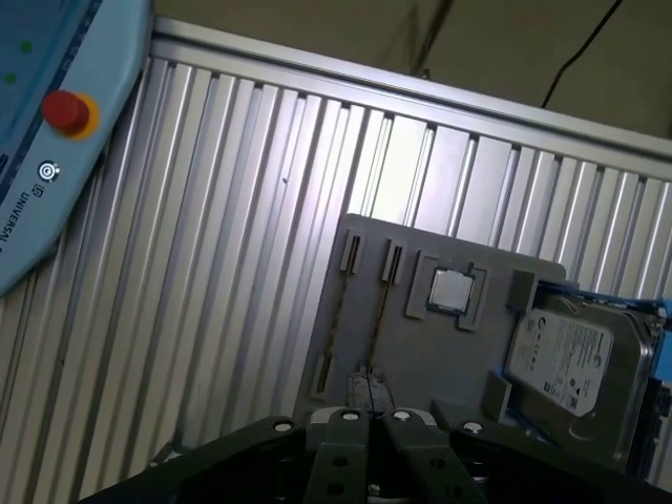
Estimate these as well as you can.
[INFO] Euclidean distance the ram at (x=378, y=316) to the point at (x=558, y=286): 14.5 centimeters
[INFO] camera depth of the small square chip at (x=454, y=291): 35.5 centimeters
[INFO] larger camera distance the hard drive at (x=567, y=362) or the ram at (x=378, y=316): The ram
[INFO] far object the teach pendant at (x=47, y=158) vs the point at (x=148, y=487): The teach pendant at (x=47, y=158)
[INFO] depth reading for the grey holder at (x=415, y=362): 36.6 centimeters
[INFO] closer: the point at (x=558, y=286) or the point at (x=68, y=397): The point at (x=558, y=286)
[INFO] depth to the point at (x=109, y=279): 36.8 centimeters
